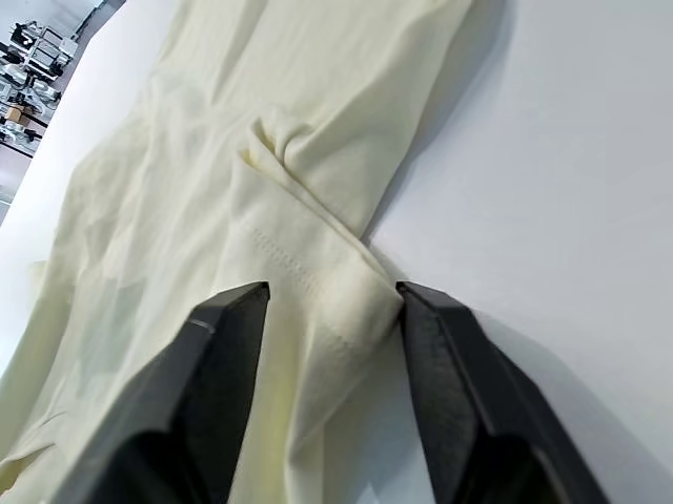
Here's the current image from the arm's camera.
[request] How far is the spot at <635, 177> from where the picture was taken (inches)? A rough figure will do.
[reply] 3 inches
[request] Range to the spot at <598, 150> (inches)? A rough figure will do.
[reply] 3 inches
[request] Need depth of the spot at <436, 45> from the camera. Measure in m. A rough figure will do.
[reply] 0.11 meters
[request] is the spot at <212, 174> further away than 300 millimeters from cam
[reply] No
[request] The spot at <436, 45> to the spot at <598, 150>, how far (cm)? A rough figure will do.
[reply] 6 centimeters
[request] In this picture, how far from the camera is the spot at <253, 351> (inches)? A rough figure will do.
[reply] 3 inches
